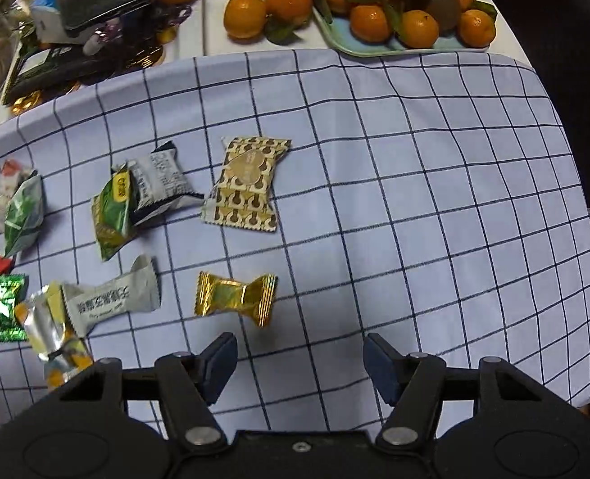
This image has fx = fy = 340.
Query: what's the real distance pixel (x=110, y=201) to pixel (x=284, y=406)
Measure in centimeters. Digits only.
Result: 18.5
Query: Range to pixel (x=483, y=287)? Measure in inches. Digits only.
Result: 9.1
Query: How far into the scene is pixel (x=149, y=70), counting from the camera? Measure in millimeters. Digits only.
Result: 226
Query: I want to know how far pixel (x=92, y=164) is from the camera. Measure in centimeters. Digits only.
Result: 24.0
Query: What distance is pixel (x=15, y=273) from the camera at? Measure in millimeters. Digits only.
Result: 224
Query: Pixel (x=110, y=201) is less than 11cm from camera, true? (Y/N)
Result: N
